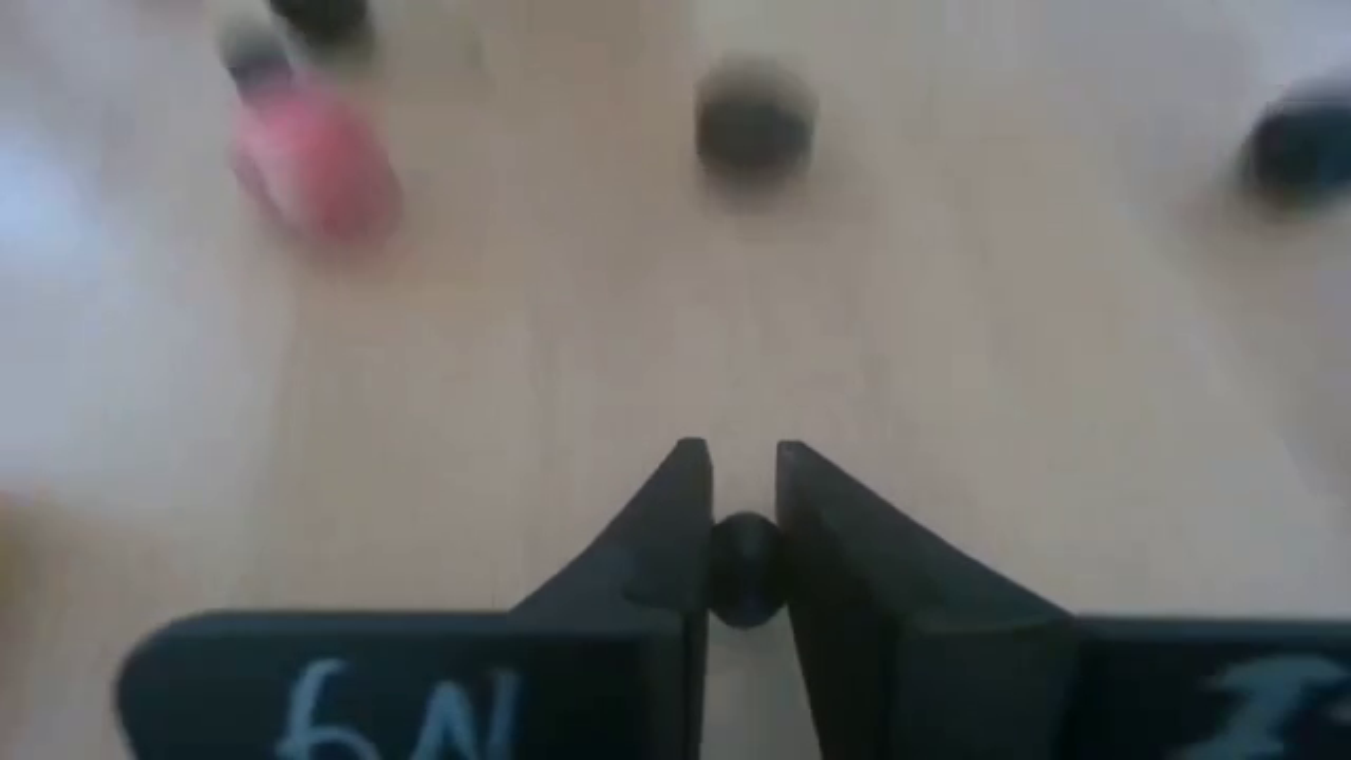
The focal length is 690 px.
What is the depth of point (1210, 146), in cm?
17.6
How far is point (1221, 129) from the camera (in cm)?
17.9
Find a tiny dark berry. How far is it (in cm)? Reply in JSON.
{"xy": [737, 568], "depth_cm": 9.6}
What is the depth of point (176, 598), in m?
0.113
